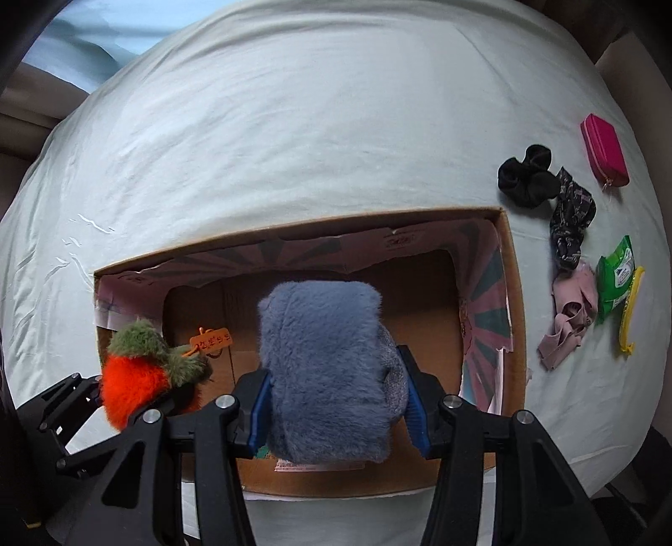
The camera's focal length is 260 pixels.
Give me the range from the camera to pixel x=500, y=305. 12.5 cm.
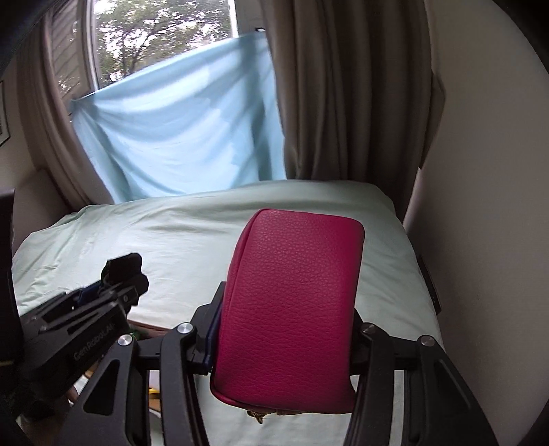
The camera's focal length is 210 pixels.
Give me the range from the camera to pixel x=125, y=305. 13.0 cm.
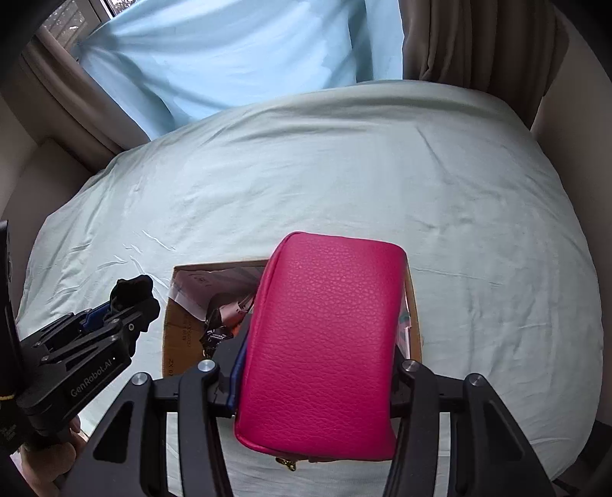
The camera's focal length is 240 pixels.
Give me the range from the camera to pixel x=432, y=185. 34.5 cm.
